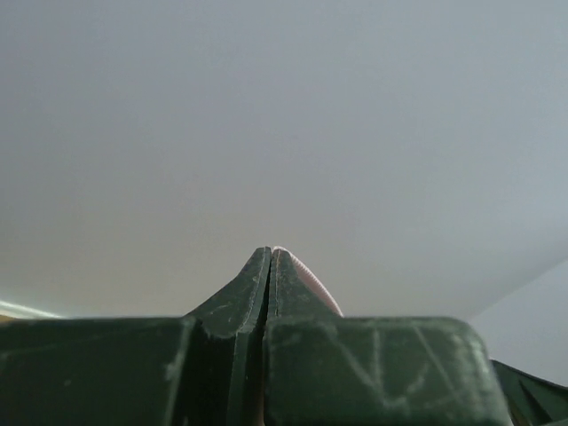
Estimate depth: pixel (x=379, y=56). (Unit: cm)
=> about 41.5 cm
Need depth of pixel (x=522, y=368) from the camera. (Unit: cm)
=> about 74.3 cm
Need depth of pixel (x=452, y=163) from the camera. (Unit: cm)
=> about 53.5 cm
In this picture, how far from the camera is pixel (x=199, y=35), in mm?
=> about 368 mm
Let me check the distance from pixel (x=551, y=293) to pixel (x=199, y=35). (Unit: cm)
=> about 85.1 cm
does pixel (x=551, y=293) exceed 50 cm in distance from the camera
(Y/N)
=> Y
